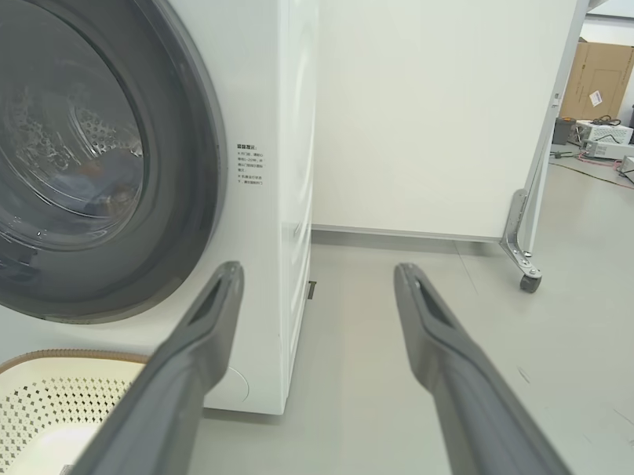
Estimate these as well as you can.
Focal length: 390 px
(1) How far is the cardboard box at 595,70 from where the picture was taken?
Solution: 241.9 centimetres
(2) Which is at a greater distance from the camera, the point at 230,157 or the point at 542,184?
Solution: the point at 542,184
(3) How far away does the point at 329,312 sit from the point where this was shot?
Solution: 89.7 centimetres
